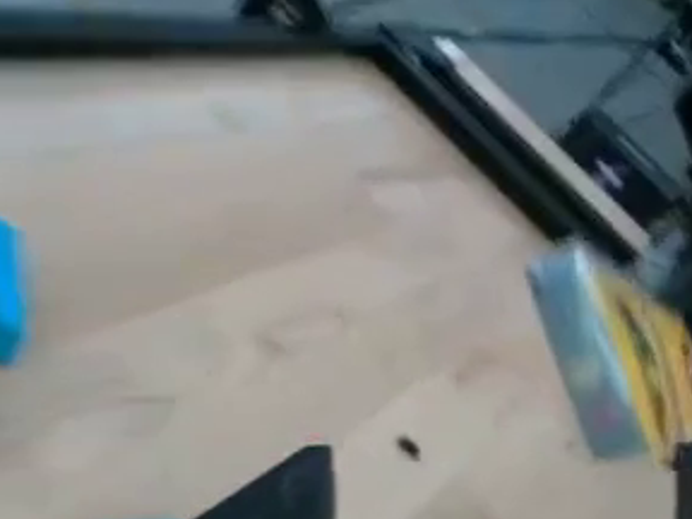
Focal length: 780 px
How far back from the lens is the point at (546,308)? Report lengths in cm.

Around 13.6 centimetres

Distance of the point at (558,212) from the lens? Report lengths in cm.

Around 61.5 centimetres

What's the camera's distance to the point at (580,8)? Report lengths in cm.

Around 523.3 centimetres

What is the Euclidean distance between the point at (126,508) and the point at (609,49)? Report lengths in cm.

Around 513.0 centimetres

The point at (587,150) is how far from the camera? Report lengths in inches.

Around 127.2 inches

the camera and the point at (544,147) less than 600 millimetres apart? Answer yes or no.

No

